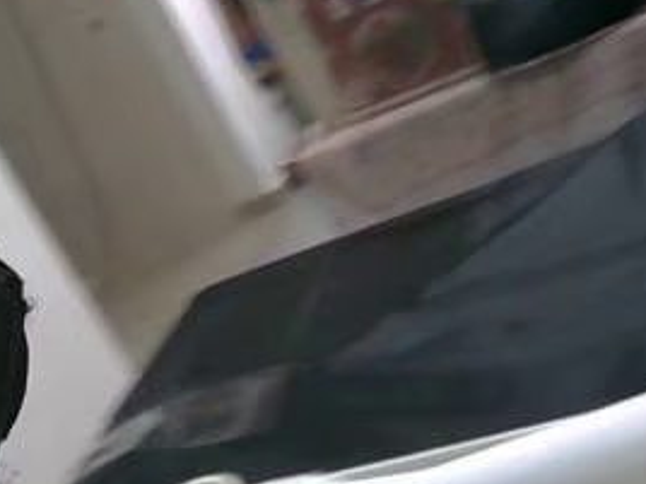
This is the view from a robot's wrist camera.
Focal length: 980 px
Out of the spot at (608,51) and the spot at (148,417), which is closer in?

The spot at (148,417).

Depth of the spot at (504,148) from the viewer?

1020 millimeters.

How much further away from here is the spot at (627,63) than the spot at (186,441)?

395 millimeters.

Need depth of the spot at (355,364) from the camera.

549 millimeters.

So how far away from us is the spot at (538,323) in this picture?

495 millimeters.

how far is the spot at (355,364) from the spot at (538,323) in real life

109 millimeters.

